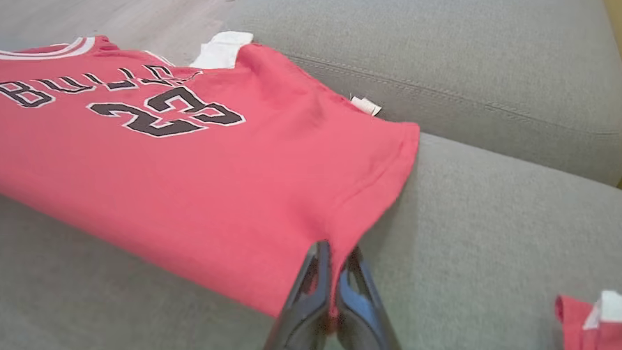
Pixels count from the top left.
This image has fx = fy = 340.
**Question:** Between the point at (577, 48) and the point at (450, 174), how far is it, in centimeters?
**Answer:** around 33.0 centimeters

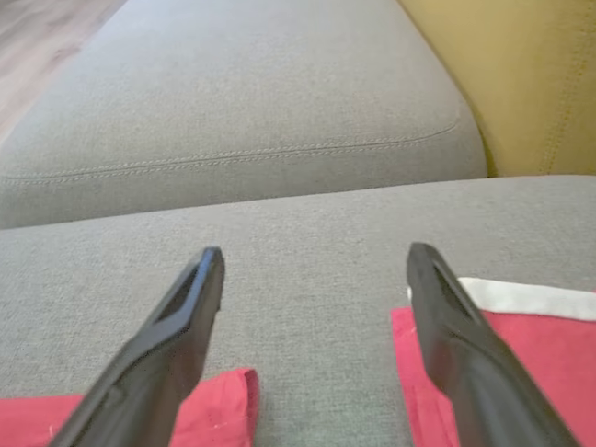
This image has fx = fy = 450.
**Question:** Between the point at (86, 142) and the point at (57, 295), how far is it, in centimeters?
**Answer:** around 25.9 centimeters

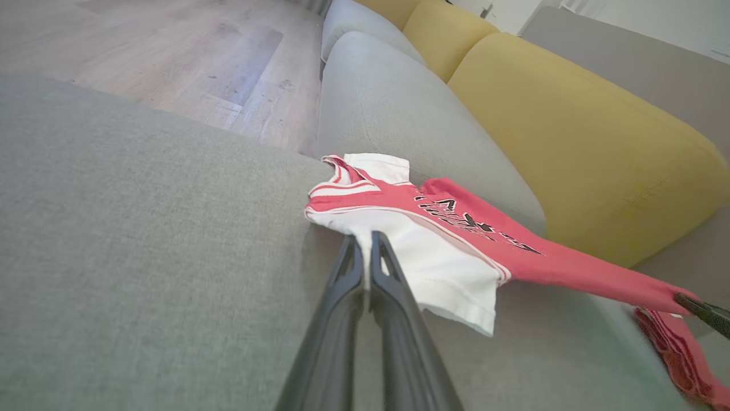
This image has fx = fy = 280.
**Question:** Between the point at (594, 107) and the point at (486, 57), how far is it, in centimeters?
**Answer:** around 65.6 centimeters

